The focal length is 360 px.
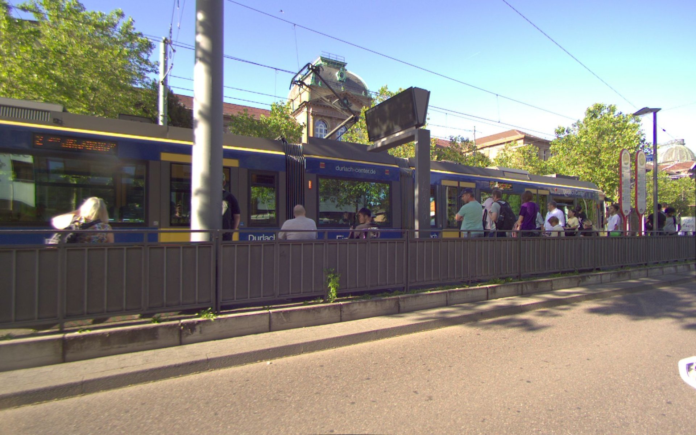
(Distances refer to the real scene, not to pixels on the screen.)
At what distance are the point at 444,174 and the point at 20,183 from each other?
10830mm

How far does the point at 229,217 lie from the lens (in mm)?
5103

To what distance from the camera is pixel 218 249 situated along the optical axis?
4.20 metres

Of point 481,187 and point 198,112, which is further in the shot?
point 481,187

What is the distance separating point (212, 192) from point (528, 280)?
5989 millimetres

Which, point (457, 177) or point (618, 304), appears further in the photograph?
point (457, 177)

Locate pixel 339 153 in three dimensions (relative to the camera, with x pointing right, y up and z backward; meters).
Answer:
(-0.29, 1.71, -9.48)

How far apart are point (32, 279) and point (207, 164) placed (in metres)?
1.97

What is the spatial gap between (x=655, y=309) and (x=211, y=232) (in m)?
7.33

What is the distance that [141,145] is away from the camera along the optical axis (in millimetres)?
6975

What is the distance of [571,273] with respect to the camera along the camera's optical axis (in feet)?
25.6

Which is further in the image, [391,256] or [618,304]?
[618,304]

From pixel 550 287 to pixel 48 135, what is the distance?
9.90m

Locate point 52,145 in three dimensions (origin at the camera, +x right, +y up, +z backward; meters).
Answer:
(-5.30, 1.28, -6.34)

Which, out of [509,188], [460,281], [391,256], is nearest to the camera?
[391,256]

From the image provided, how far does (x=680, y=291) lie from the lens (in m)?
7.83

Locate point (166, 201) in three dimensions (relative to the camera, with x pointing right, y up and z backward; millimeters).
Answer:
(-3745, 377, -7263)

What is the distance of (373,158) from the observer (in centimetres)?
1006

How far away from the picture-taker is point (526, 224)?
7889 mm

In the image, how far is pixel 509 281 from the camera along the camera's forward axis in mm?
6721

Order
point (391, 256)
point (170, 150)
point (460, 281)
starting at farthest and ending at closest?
point (170, 150), point (460, 281), point (391, 256)

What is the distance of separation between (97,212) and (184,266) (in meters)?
1.14

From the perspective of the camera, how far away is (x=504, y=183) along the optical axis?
1276 cm
